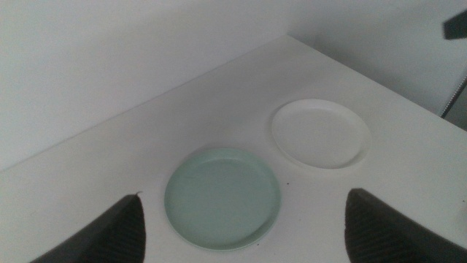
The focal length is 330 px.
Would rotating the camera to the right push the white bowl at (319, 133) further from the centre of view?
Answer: No
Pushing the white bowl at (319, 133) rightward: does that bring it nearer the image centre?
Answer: No
